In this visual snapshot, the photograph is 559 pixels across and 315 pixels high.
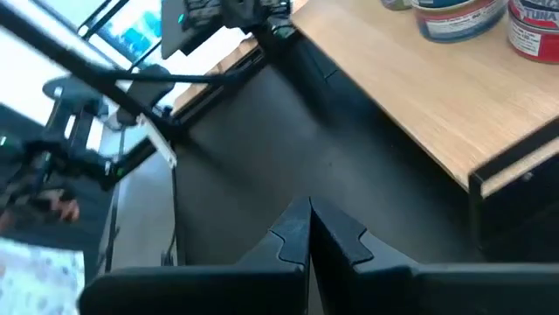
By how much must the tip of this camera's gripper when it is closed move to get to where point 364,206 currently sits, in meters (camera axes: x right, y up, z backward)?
(0.102, -0.049, -0.289)

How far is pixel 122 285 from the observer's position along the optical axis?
3.5cm

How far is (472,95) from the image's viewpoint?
24.1 centimetres

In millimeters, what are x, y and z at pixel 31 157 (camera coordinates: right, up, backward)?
(-605, 3, -673)

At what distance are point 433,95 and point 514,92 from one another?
5.9 cm

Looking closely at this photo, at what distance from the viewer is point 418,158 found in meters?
0.393

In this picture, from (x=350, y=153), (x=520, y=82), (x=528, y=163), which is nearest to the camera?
(x=528, y=163)

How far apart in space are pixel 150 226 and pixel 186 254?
1677 mm

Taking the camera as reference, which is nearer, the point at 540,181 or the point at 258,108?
the point at 540,181

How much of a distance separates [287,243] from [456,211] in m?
0.340

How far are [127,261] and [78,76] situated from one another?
1.734 metres

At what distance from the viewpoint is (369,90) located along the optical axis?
0.310 meters

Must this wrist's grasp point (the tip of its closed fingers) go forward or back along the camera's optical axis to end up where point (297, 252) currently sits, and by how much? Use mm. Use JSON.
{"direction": "back", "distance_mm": 46}

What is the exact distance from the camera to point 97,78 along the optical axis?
2.013ft

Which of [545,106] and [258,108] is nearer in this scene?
[545,106]

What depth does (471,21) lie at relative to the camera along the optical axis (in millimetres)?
253

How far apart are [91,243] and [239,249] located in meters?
2.250

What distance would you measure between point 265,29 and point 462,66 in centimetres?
52.3

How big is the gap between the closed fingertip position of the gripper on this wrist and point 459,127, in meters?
0.187

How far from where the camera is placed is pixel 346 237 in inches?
2.78

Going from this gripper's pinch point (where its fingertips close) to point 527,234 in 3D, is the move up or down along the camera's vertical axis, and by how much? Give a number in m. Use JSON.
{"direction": "down", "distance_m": 0.060}

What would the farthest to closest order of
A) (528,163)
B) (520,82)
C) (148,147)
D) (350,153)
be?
(148,147) > (350,153) > (520,82) > (528,163)

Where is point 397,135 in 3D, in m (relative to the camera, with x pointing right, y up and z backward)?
(0.171, 0.035, -0.427)

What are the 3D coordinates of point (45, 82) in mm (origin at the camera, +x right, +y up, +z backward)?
(-1245, 394, -1464)

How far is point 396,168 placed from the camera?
40.3 centimetres

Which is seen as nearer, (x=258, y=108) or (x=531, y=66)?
(x=531, y=66)

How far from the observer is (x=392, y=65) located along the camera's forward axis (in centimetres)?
30.9
